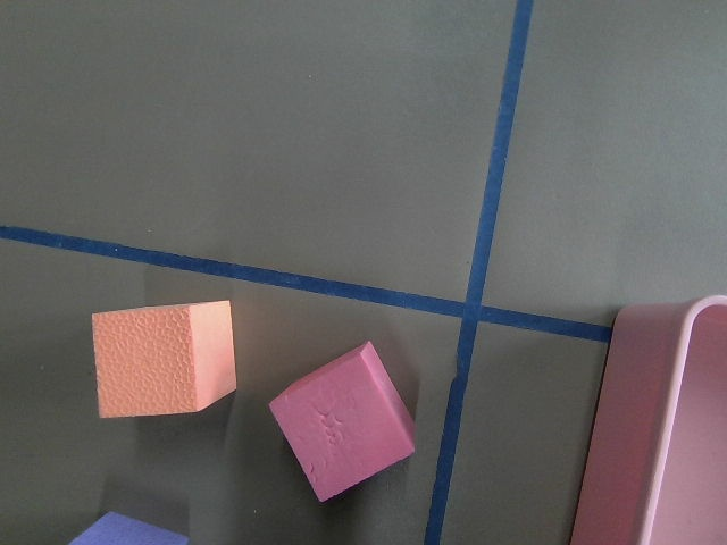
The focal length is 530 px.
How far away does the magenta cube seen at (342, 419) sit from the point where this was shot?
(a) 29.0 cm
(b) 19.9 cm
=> a
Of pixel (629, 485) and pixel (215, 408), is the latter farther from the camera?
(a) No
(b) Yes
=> b
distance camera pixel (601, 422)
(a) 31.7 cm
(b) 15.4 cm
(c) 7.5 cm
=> a
